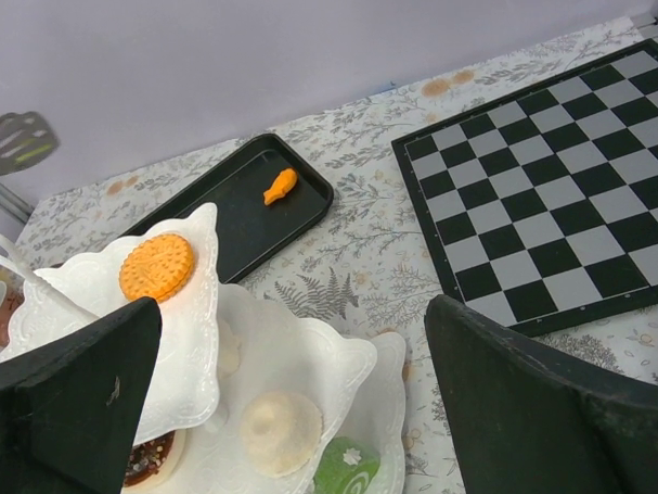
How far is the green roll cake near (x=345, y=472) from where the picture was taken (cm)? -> 37.2
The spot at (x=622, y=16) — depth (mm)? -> 653
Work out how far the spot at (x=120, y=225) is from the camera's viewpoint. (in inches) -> 31.3
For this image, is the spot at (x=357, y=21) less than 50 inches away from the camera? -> yep
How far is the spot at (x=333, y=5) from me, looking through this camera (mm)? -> 649
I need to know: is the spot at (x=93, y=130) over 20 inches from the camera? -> yep
